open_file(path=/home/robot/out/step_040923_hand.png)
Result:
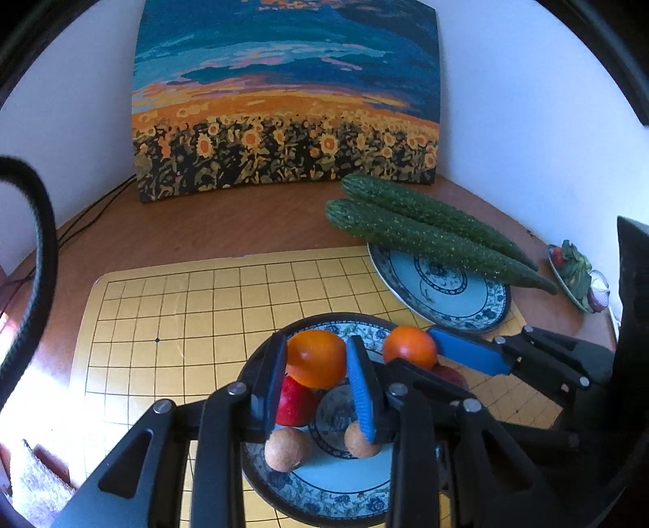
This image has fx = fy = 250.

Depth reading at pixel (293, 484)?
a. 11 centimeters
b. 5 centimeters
a

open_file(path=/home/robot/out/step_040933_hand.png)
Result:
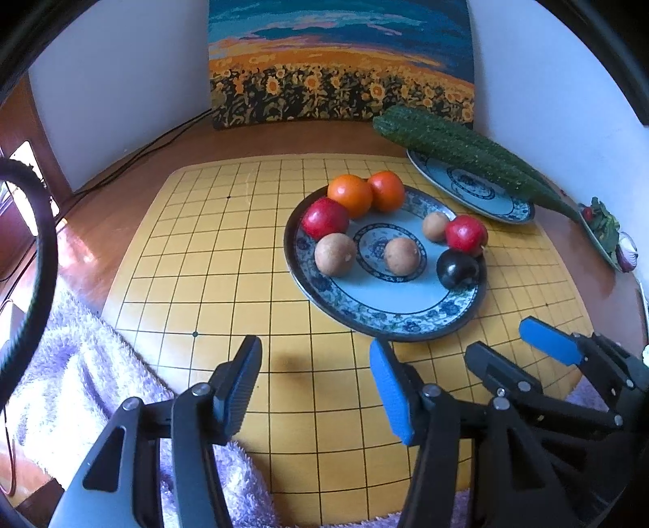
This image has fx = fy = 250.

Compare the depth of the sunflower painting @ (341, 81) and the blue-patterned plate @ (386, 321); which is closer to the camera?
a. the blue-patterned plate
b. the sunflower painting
a

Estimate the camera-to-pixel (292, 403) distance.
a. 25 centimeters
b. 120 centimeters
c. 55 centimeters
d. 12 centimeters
d

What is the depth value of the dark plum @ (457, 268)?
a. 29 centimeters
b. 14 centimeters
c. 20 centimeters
b

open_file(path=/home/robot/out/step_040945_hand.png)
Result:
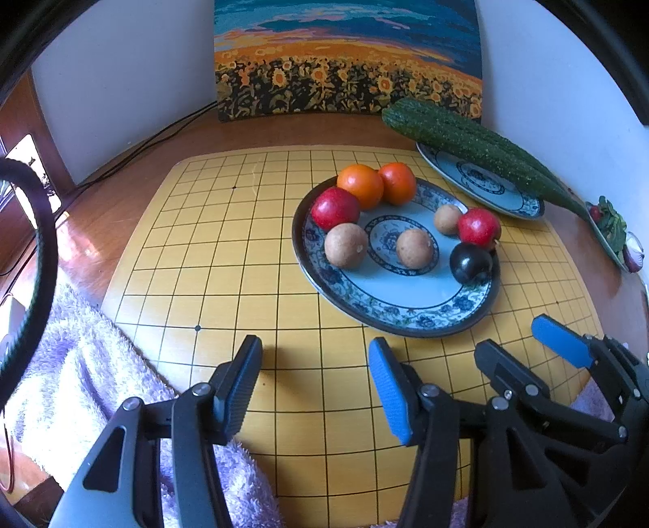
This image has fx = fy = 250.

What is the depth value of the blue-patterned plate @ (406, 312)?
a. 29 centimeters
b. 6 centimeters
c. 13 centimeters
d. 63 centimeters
c

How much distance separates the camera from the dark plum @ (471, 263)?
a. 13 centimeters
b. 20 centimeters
a

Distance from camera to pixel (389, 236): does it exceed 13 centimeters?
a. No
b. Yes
b

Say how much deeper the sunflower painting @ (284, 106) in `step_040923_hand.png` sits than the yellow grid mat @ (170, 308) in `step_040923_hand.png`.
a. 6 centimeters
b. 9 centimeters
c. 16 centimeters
b

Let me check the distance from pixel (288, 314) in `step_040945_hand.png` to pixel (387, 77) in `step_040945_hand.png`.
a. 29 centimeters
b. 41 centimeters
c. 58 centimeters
b

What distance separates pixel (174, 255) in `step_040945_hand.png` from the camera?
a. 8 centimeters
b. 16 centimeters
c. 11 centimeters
b

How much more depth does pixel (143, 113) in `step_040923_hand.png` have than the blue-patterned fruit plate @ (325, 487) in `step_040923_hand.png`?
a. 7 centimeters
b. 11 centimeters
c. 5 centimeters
b

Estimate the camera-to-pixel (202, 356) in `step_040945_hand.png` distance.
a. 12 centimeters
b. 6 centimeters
a

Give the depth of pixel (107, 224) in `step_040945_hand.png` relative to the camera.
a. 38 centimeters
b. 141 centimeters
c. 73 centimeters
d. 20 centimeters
d

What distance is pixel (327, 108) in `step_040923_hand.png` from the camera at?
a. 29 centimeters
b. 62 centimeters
a

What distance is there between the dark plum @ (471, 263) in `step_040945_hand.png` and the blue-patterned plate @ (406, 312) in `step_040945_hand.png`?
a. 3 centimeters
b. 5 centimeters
b

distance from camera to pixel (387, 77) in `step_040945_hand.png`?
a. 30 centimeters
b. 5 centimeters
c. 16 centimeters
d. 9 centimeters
a

